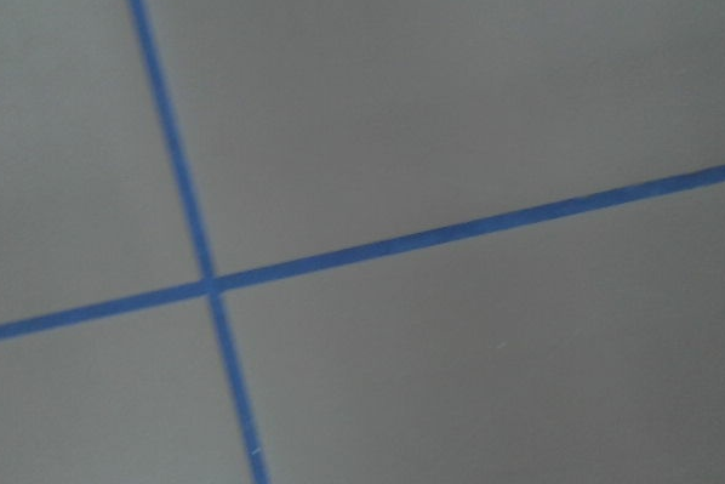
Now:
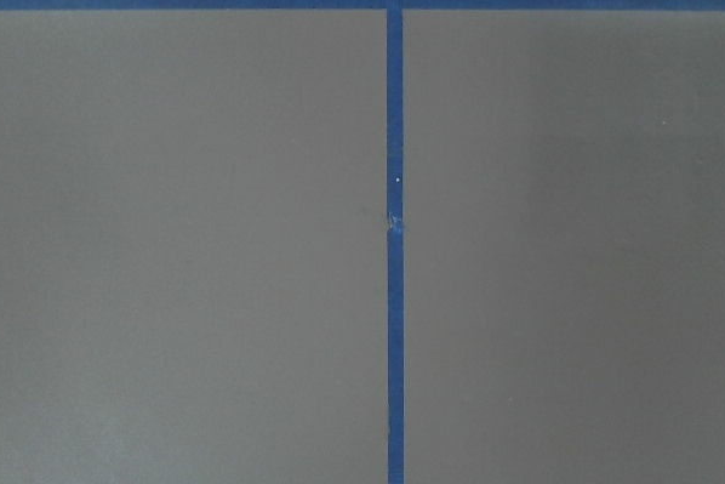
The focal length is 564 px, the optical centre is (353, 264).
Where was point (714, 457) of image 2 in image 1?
out of view
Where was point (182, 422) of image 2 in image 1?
out of view
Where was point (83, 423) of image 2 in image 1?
out of view
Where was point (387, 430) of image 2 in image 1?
out of view
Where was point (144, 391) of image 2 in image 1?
out of view
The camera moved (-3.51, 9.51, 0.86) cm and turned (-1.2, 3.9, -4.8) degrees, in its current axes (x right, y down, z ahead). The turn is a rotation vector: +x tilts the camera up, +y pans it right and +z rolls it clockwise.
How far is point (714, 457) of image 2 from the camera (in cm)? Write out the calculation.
Match in image 1: out of view, so can't triangulate
Depth ≈ 36.3 cm
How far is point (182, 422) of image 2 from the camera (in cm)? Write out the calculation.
Match in image 1: out of view, so can't triangulate
Depth ≈ 35.9 cm
